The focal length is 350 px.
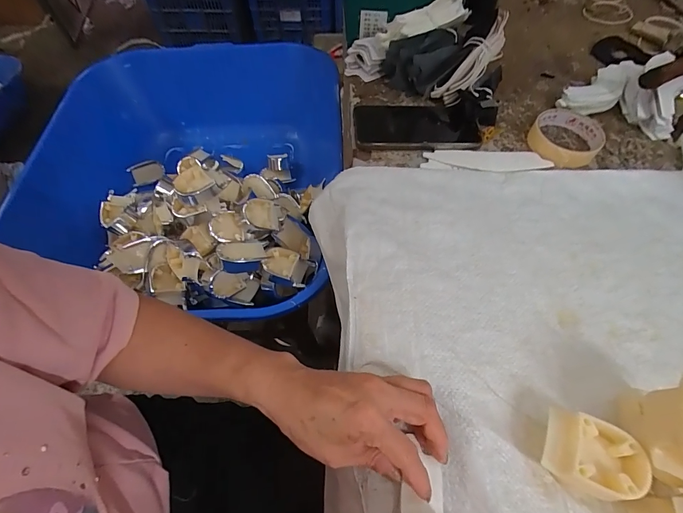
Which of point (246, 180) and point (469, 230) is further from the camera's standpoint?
point (246, 180)

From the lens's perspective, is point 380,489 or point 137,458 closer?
point 380,489

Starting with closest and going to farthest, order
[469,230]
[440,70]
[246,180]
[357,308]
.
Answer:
[357,308] → [469,230] → [440,70] → [246,180]

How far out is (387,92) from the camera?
0.517 m

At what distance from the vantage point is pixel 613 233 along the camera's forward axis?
38.7 centimetres

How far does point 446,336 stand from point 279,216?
1.043 feet

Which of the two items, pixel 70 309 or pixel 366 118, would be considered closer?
pixel 70 309

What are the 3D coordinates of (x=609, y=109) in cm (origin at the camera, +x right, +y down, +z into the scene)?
(38.7, -21.1, 49.9)

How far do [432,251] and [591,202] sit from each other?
20.9 cm

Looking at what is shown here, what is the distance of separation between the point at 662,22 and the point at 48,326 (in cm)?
99.1

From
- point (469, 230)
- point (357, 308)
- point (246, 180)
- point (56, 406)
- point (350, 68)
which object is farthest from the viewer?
point (246, 180)

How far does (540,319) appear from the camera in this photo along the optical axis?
1.093ft

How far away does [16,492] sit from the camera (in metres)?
0.165

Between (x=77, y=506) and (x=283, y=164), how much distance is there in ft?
2.033

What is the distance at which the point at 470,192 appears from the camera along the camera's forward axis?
0.408 metres

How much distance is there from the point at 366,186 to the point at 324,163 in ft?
1.327

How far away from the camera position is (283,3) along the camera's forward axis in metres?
1.641

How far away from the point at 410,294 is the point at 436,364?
0.069 m

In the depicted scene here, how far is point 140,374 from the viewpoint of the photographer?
28.4 centimetres

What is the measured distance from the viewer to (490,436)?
0.271 meters

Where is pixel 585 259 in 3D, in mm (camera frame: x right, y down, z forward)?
(261, 3, 370)

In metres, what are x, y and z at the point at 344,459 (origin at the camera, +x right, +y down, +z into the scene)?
(0.002, 0.142, 0.242)

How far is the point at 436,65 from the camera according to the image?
1.557ft
